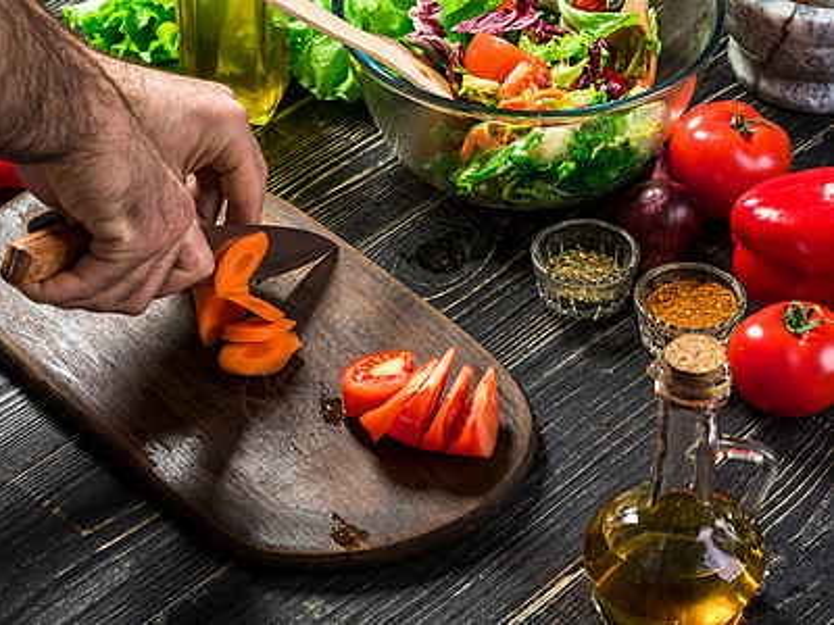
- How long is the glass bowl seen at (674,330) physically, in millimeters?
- That's around 73 mm.
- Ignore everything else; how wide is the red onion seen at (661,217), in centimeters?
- I'd put it at 5.7 cm.
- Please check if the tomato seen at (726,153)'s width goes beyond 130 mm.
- no
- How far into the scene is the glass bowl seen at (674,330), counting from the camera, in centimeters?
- About 118.9 cm from the camera.
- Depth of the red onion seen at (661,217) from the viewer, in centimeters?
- It's roughly 126.7 cm from the lens.
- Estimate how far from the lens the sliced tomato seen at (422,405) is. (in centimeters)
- I'd say 113.3 cm.
